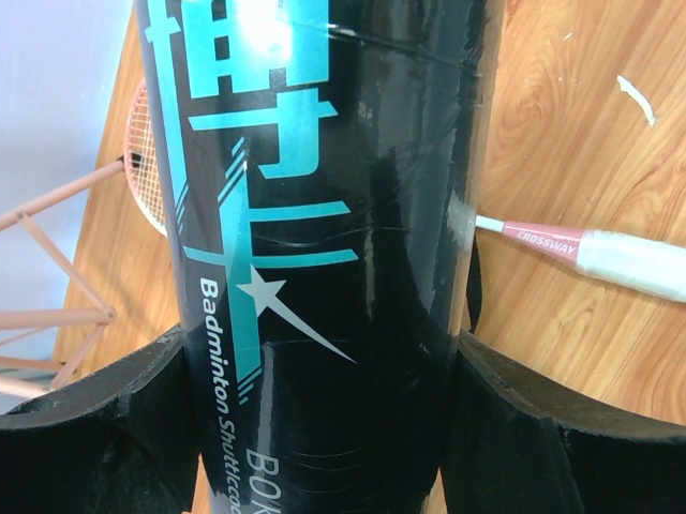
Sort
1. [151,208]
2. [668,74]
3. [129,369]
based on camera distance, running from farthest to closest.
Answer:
1. [151,208]
2. [668,74]
3. [129,369]

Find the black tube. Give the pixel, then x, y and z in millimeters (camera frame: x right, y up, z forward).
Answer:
[325,205], at (-3, 8, 69)

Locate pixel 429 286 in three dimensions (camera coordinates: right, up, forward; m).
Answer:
(0.015, -0.005, 0.081)

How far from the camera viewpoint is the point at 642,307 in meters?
0.249

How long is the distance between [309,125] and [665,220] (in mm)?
249

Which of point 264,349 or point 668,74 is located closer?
point 264,349

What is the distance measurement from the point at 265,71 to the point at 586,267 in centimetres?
23.0

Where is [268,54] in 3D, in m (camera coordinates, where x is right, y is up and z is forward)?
(-0.010, 0.027, 0.062)

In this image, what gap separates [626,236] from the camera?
237 millimetres

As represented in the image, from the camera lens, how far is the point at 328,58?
0.062 m

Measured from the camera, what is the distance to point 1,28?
0.513 meters

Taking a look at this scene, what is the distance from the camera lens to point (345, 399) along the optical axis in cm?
8.2

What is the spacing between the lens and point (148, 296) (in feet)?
1.783

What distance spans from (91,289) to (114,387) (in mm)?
495

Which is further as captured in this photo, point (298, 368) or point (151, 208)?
point (151, 208)

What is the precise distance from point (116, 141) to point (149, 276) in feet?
0.649

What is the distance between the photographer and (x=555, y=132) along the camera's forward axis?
10.93 inches

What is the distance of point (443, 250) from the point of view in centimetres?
8.0
